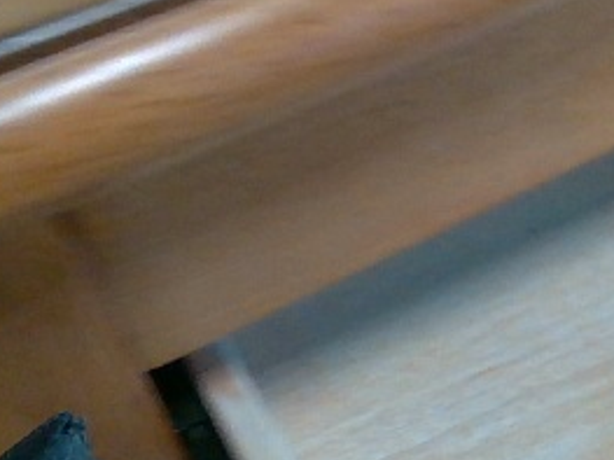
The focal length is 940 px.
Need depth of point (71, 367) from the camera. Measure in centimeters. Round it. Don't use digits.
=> eighteen centimetres
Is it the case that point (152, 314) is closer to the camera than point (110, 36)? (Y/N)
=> N
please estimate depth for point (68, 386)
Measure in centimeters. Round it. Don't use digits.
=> eighteen centimetres
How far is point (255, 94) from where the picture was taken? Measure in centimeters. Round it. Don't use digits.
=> thirteen centimetres
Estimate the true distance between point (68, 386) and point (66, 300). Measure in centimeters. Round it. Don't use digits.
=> three centimetres
